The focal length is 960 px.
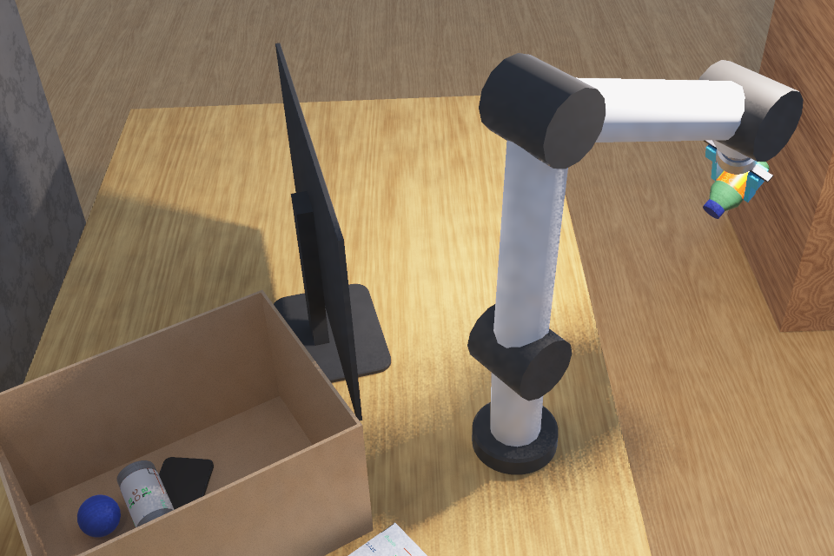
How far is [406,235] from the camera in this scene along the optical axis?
71.74 inches

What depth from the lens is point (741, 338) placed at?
2.497m

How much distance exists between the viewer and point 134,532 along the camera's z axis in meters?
1.076

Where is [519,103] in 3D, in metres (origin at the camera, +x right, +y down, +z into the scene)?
(0.110, -0.188, 1.040)

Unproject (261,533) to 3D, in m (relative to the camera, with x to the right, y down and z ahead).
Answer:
(-0.194, 0.318, 1.198)

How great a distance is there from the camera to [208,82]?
360.7cm

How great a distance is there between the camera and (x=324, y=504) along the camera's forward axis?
1233mm

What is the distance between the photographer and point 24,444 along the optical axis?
51.40 inches

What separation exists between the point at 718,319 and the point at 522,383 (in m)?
1.459

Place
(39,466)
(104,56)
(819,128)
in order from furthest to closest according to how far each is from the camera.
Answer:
1. (104,56)
2. (819,128)
3. (39,466)

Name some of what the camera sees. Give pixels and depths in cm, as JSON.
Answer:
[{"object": "monitor", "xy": [326, 270], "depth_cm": 140.7}]

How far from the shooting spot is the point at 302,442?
1444 mm

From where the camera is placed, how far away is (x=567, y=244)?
178.7 centimetres

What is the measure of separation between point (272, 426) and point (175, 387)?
165 millimetres

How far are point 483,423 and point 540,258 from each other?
0.353 meters

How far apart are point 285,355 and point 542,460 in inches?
15.67

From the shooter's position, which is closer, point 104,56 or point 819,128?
point 819,128

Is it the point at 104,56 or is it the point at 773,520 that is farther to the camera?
the point at 104,56
